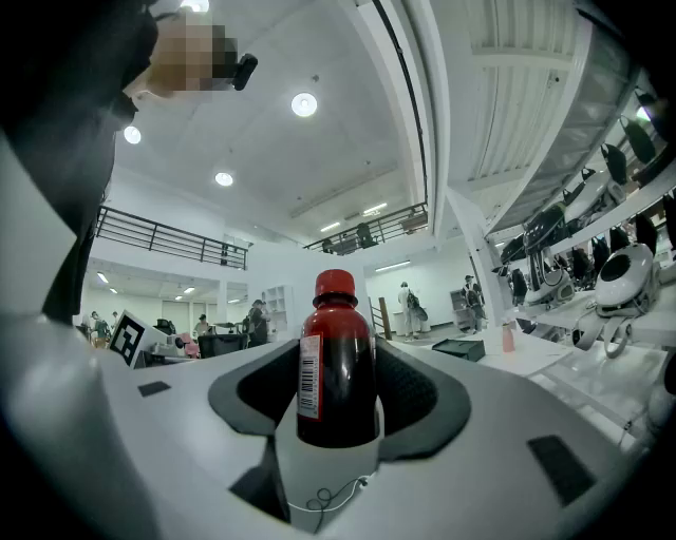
Need to know how much deeper the spot at (202, 203) is than the spot at (350, 121). [centimetres]

Something like 104 centimetres.

Work out how far the box at pixel (462, 347) is from the camera's viewpoint. [centimetres]

Roughly 62 centimetres.

Depth estimate for the spot at (477, 313), please. [centimetres]

Depth: 355 centimetres.

